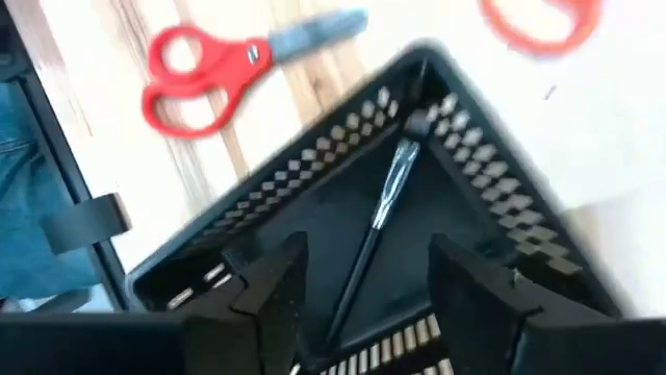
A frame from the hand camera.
Imagine someone sliding the basket at (489, 213) over to the brush at (380, 213). Right or left, in the image?
Answer:
left
Advancing 2.8 cm: do the gripper fingertips pass the brush at (380, 213)? Yes or no?
Answer:
no
So if the arm pushes the gripper 7 cm forward, do the fingertips end up past the basket at (489, 213) or not? Yes or no?
Answer:
yes
